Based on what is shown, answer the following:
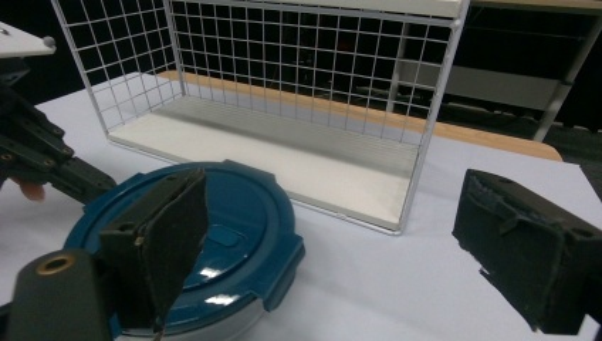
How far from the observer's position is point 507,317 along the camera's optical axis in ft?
0.757

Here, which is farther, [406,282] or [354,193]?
[354,193]

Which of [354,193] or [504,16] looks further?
[504,16]

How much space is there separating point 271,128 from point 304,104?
12.5 cm

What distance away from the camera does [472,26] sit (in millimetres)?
1623

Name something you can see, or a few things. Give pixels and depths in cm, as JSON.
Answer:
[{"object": "container", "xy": [234, 213], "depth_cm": 21.6}]

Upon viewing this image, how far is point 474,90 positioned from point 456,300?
1751 mm

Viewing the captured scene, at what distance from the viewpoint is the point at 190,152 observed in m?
0.384

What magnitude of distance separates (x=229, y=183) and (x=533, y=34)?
6.267ft

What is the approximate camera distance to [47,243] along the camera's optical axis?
0.277 m

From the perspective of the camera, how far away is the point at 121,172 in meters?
0.367

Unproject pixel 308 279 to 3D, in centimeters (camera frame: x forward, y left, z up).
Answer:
(25.4, -0.7, -9.0)

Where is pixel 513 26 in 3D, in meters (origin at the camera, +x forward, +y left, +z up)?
(1.555, -1.081, 0.731)

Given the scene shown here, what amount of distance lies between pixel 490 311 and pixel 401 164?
0.181 metres

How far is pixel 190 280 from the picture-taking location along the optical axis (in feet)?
0.559

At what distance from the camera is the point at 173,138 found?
41.1cm

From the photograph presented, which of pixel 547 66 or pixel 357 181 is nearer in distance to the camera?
pixel 357 181

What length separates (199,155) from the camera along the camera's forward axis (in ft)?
1.242
